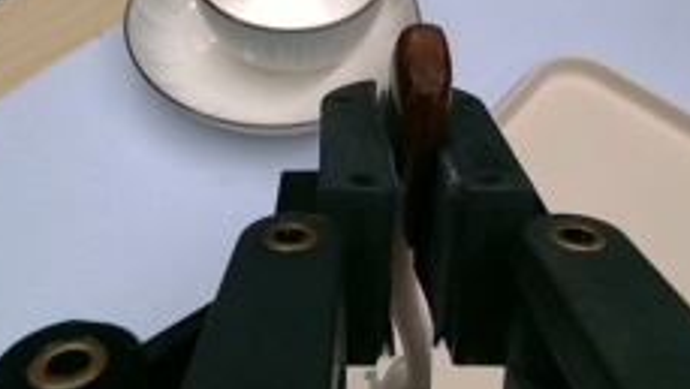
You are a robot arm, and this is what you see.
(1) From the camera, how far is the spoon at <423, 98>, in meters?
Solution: Estimated at 0.093 meters.
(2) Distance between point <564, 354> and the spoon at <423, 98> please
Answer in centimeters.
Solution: approx 4.1 centimeters
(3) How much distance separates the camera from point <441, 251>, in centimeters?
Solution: Roughly 9.1 centimeters.
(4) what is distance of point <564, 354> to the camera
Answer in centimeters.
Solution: Around 6.7 centimeters.
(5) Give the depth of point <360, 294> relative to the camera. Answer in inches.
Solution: I'd say 3.4 inches.
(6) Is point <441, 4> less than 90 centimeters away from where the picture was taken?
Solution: yes
